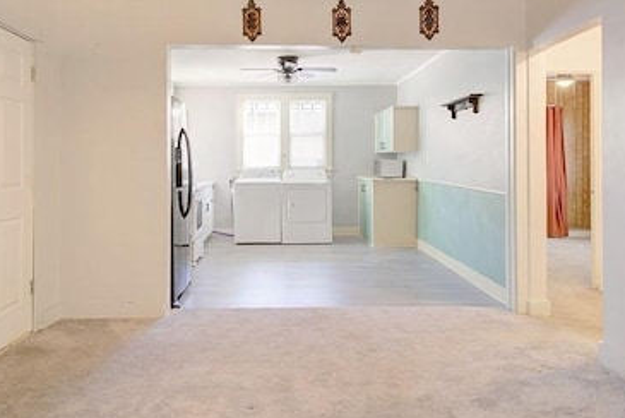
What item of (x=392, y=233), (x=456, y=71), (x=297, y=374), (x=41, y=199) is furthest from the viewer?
(x=392, y=233)

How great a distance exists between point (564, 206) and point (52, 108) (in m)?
6.93

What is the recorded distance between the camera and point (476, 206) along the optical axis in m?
4.41

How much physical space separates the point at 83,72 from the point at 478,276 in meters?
3.64

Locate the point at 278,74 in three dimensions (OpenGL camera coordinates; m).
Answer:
(-0.44, 1.71, -5.92)

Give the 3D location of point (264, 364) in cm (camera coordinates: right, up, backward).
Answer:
(-27, -83, -269)

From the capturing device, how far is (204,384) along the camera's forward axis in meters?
2.43

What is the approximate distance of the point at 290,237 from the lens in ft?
21.6

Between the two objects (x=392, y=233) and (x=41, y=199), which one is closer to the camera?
(x=41, y=199)

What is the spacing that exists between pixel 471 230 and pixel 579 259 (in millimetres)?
2082

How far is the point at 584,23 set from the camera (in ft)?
9.10

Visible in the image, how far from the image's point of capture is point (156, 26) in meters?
3.26

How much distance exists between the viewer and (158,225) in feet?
11.1

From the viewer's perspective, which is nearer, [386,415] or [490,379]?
[386,415]

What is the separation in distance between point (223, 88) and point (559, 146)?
5.10m

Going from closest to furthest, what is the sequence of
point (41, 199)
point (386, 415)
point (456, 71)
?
point (386, 415), point (41, 199), point (456, 71)

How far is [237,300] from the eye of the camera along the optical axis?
12.9 ft

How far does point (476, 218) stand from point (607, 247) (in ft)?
5.58

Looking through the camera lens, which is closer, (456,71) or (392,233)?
(456,71)

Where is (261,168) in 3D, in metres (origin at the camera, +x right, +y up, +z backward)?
(-0.79, 0.63, -7.21)

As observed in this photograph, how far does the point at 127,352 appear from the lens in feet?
9.22

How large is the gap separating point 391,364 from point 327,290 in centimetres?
157

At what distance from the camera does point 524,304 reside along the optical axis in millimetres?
3656
